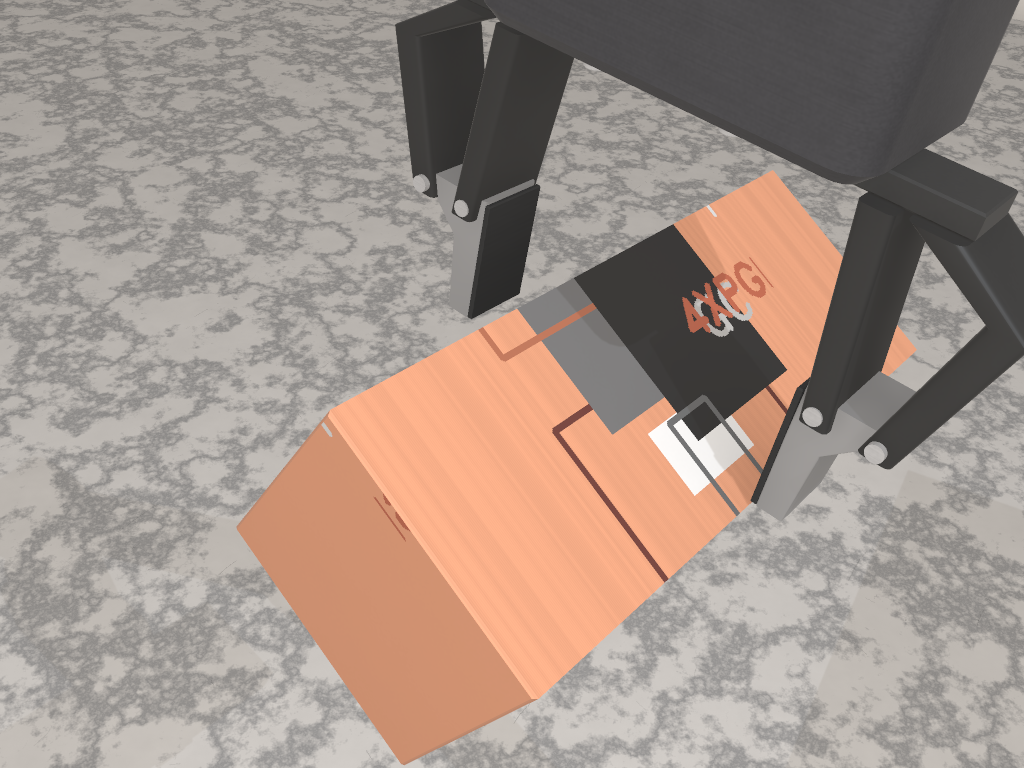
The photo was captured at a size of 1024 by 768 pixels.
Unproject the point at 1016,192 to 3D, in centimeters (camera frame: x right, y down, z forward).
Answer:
(9.7, -3.7, 21.1)

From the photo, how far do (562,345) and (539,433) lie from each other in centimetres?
2.6

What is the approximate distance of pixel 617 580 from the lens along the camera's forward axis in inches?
9.20

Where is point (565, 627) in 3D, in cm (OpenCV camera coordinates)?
(1.1, 4.9, 22.2)

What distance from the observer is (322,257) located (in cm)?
187.1

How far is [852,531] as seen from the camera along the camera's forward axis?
4.561 feet

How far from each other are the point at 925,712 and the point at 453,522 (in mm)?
1102

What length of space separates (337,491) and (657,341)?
93mm

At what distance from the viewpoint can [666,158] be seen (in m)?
2.252

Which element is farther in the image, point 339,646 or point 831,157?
point 339,646

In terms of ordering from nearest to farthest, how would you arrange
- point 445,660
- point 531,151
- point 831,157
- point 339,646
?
point 831,157 → point 445,660 → point 339,646 → point 531,151

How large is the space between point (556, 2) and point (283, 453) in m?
1.289

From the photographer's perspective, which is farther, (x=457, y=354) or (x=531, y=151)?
(x=531, y=151)

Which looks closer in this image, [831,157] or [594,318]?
[831,157]

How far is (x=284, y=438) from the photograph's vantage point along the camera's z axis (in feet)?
4.871

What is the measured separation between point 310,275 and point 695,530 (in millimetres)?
1630

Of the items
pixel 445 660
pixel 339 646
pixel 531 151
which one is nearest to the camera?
pixel 445 660

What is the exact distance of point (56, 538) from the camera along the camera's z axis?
1317 mm

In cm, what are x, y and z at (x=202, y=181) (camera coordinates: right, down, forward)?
(-58.5, -38.2, 207.5)

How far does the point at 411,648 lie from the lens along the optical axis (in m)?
0.233

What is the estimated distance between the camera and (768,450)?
27.6cm

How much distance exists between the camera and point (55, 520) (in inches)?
52.78

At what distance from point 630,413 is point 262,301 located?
5.118 ft
